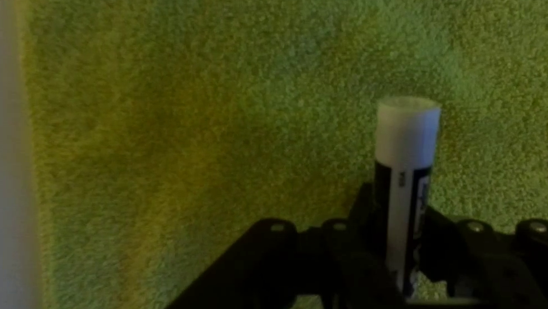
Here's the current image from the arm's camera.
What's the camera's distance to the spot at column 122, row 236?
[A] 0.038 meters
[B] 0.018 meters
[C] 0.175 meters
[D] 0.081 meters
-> C
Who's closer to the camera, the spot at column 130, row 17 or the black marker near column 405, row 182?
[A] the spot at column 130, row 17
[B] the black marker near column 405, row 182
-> B
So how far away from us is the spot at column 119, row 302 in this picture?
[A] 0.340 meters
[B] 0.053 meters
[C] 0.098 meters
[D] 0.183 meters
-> D
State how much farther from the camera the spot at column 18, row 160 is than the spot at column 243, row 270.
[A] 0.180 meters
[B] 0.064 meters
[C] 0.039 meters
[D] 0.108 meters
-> B
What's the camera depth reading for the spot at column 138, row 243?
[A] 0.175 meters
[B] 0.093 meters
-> A
